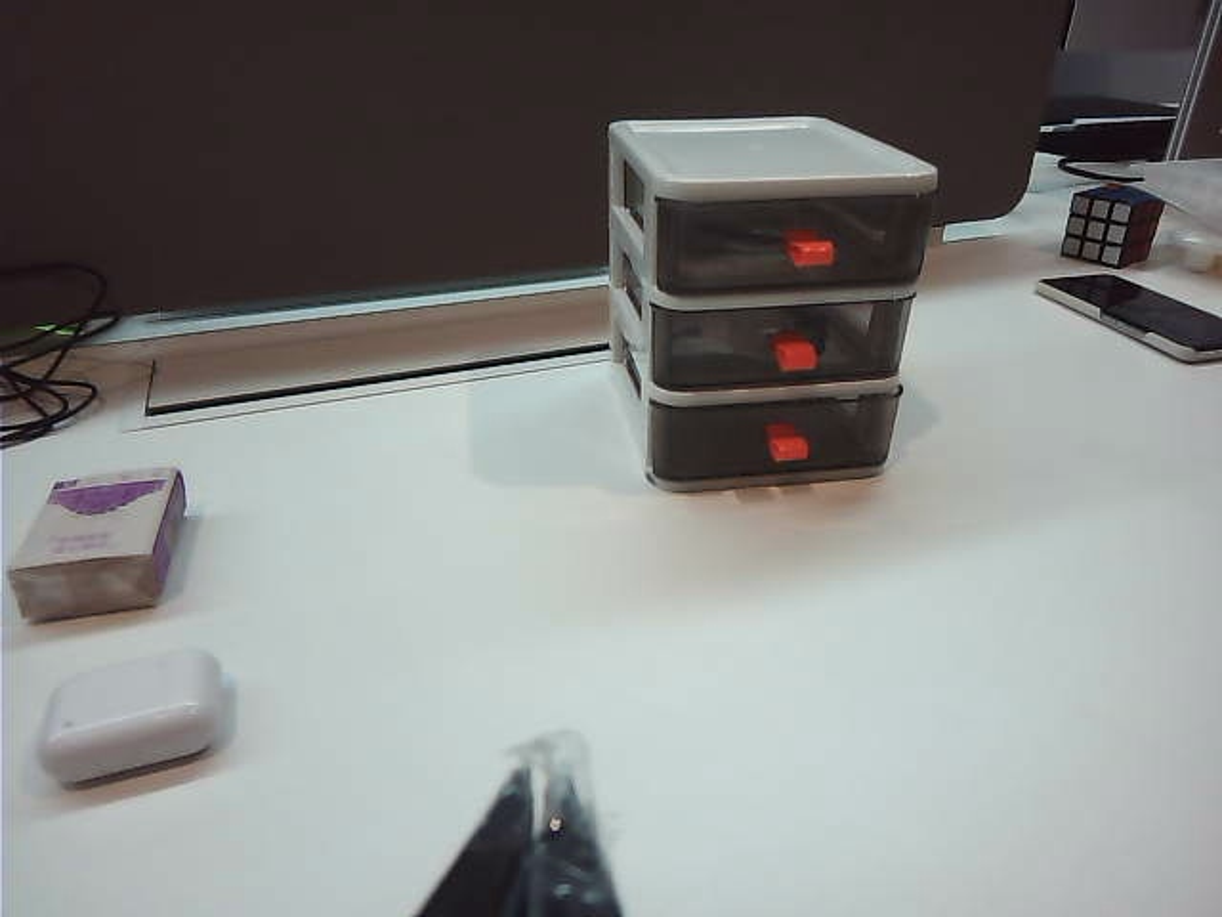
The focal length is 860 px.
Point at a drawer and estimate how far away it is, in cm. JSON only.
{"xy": [829, 342], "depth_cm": 43.2}
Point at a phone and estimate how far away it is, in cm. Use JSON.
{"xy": [1156, 319], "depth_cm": 64.6}
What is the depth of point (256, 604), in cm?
37.2
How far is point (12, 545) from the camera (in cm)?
41.2
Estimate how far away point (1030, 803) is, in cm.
28.2
